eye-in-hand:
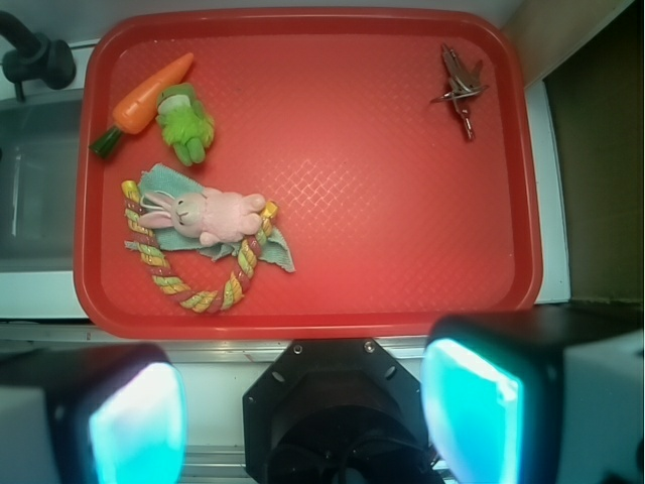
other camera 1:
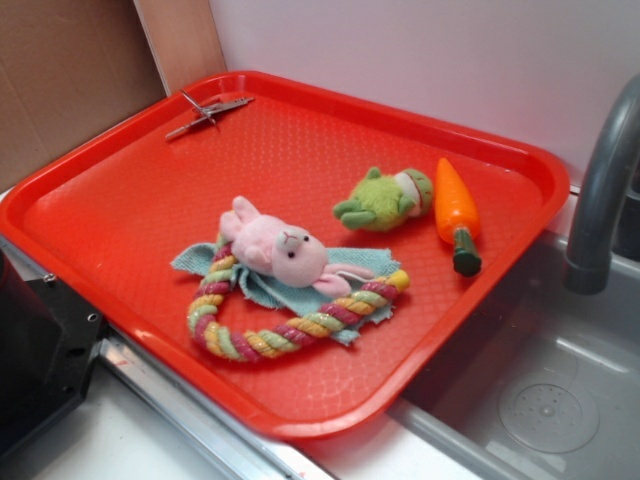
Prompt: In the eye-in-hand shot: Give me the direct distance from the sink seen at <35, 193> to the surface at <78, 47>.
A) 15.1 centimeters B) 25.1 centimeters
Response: A

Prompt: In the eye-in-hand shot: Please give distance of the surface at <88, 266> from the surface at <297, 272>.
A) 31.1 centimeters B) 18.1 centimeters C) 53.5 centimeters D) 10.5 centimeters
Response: B

